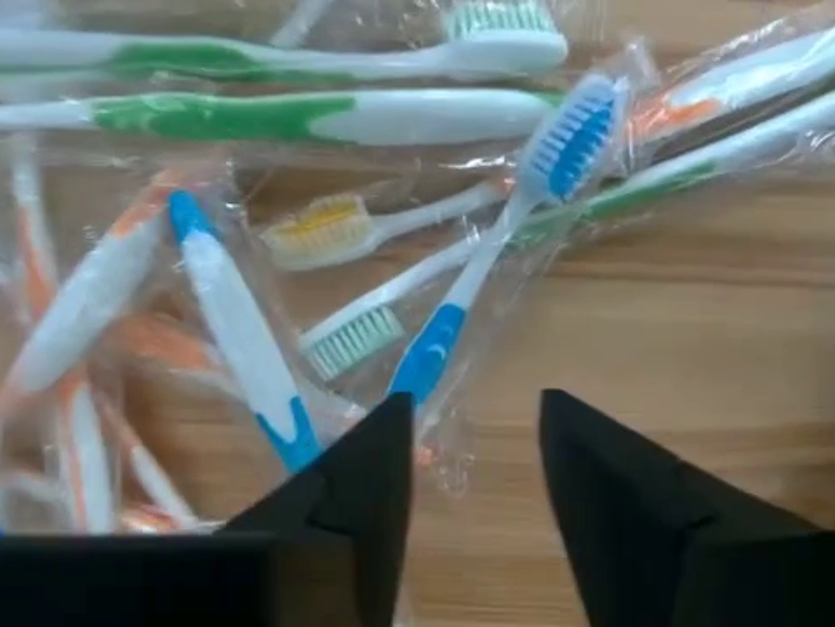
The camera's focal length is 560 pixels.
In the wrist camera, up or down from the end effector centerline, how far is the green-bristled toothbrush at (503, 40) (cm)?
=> up 7.1
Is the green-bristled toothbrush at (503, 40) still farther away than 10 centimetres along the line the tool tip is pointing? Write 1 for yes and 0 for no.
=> 0
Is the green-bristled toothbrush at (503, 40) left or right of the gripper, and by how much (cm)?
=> right 0.8
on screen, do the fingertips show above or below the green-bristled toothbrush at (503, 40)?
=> below
